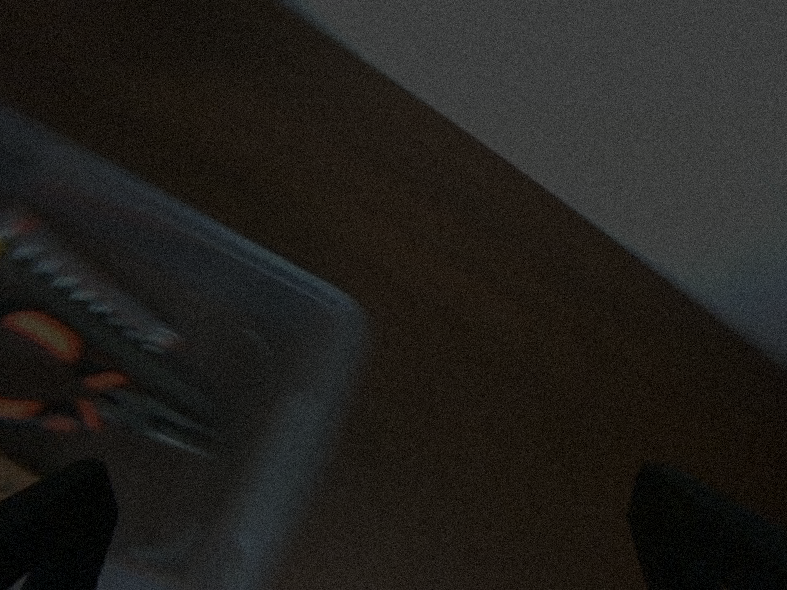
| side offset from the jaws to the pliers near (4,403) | left by 0.203 meters |
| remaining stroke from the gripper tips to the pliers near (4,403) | 0.166 meters |
